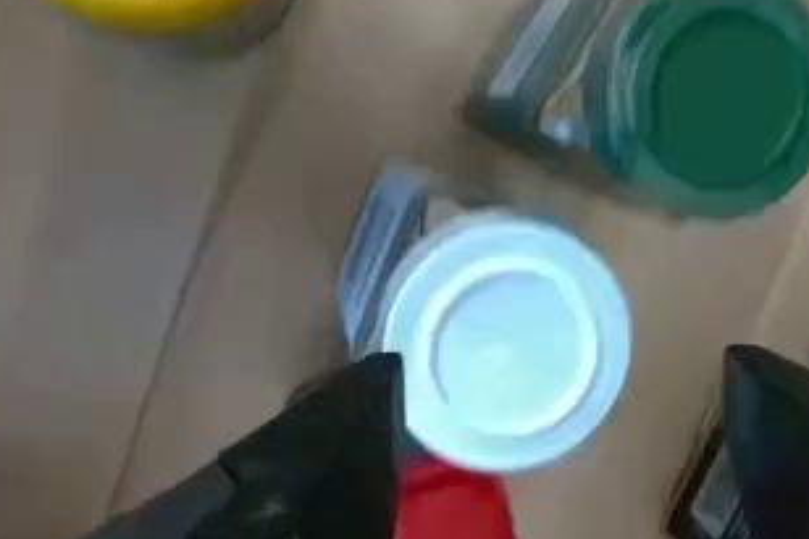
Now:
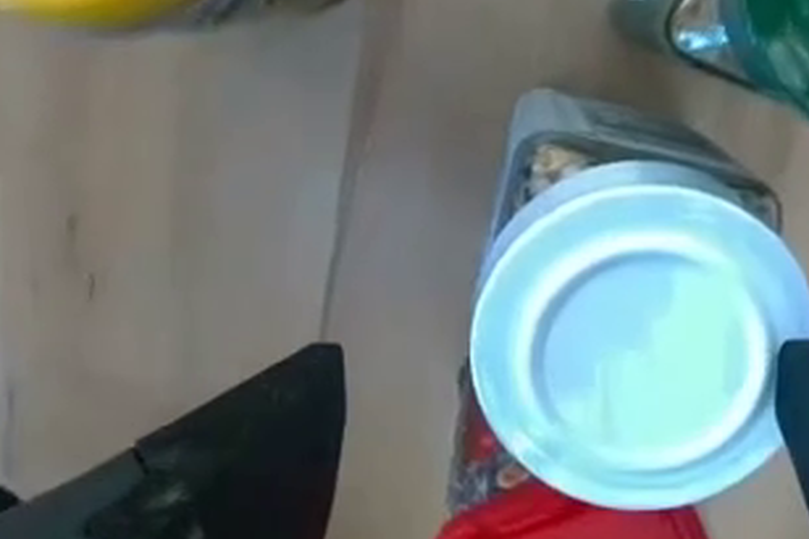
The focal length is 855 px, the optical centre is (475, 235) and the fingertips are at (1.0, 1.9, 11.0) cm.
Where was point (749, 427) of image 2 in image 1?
[575, 411]
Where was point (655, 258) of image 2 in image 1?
[526, 277]
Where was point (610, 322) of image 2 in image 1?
[490, 322]
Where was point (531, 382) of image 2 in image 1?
[430, 367]
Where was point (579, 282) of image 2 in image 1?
[471, 290]
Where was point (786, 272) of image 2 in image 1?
[613, 300]
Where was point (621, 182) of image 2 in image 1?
[503, 219]
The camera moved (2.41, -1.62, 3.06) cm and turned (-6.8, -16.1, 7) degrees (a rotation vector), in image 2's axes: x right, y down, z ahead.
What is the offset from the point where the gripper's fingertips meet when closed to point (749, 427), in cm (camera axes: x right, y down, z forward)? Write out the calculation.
Same point in image 1: (575, 411)
Lens distortion: small
With the camera's turn undone = (575, 411) rotated by (6.8, 16.1, -7) degrees = (846, 287)
Shift in y = 287 − 427 = -140 px
Pixels from centre = 287 − 235 = 52 px
Depth = (focal length × move down − pixels from centre × move ahead) ÷ shift = (855 × (-1.62) − 52 × 3.06) ÷ (-140) = (-1385.1 − 159.12) ÷ (-140) = -1544.22 ÷ (-140) = 11.0 cm
Right of the camera = (x − centre x) × depth ÷ focal length = (749 − 475) × 11.0 ÷ 855 = 3.5 cm
Down from the camera = (y − centre y) × depth ÷ focal length = (427 − 235) × 11.0 ÷ 855 = 2.5 cm
Offset = (right, down, depth) − fingertips = (3.5, 2.5, 11.0) − (1.0, 1.9, 11.0) = (2.5, 0.6, 0.0) cm
Between the fingers? maybe
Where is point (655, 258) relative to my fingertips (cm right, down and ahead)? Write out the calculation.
Same point in image 1: (526, 277)
Lens distortion: small
With the camera's turn undone = (526, 277) rotated by (6.8, 16.1, -7) degrees = (777, 152)
Shift in x = 777 − 655 = 122 px
Pixels from centre = 777 − 475 = 302 px
Depth = (focal length × move right − pixels from centre × move ahead) ÷ shift = (855 × 2.41 − 302 × 3.06) ÷ 122 = (2060.55 − 924.12) ÷ 122 = 1136.43 ÷ 122 = 9.3 cm
Right of the camera = (x − centre x) × depth ÷ focal length = (655 − 475) × 9.3 ÷ 855 = 2.0 cm
Down from the camera = (y − centre y) × depth ÷ focal length = (258 − 235) × 9.3 ÷ 855 = 0.3 cm
Offset = (right, down, depth) − fingertips = (2.0, 0.3, 9.3) − (1.0, 1.9, 11.0) = (1.0, -1.6, -1.7) cm
Between the fingers? no
